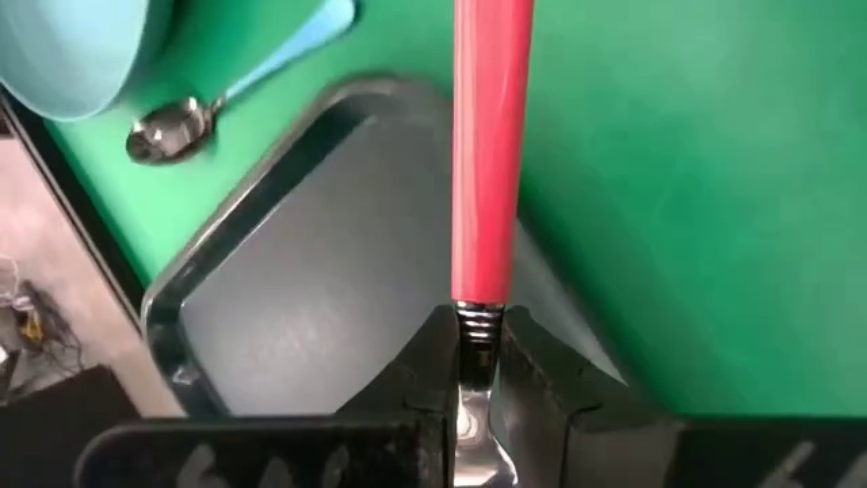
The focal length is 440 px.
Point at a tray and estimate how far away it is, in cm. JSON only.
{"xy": [302, 286], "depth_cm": 30.3}
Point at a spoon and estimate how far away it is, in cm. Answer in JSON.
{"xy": [170, 134], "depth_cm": 30.4}
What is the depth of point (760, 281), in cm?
19.0
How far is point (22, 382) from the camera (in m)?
2.32
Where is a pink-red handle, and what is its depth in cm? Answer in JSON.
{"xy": [492, 21], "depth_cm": 7.6}
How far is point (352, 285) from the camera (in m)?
0.28
